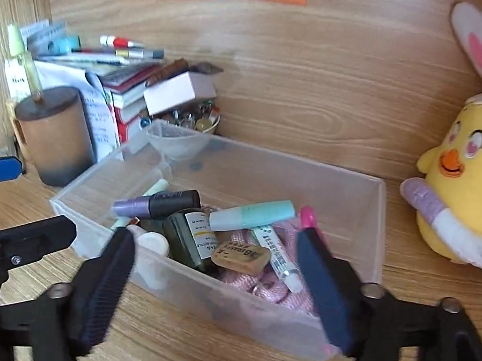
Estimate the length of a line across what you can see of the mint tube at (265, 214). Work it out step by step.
Physical size ≈ 7.2 cm
Edges: (210, 222), (296, 210)
Size in pixels = √((296 − 210)² + (222 − 210)²) = 87 px
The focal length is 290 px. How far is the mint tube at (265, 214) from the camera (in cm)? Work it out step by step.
Distance = focal length × physical size / size in pixels = 290 × 7.2 / 87 = 24.0 cm
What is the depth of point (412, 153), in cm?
32.4
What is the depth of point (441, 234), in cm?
18.9
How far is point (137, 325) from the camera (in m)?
0.205
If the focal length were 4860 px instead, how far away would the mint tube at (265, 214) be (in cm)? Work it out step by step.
Distance = focal length × physical size / size in pixels = 4860 × 7.2 / 87 = 402.2 cm
